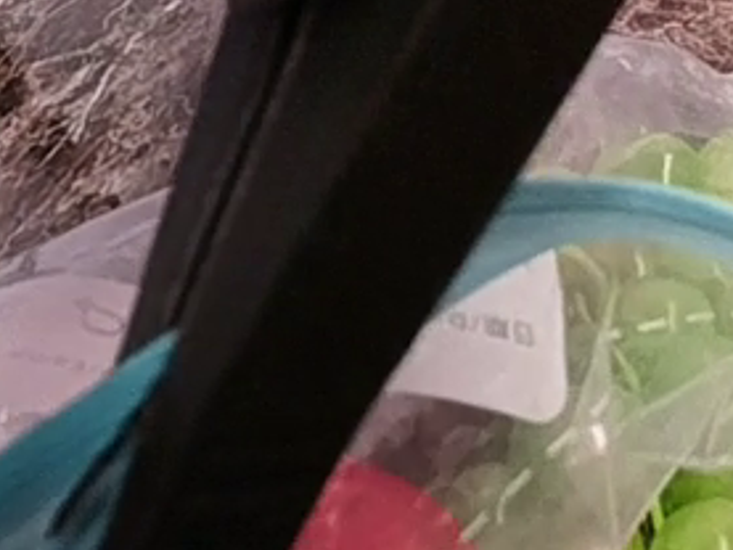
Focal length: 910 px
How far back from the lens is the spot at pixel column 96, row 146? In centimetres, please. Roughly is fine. 33 cm
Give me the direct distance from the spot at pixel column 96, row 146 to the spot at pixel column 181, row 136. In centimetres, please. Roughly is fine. 4 cm
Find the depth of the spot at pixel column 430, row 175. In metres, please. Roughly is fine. 0.04 m
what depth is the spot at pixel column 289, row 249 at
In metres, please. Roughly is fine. 0.04 m
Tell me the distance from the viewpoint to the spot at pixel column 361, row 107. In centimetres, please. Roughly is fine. 4 cm
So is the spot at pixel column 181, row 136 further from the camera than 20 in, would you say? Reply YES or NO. NO
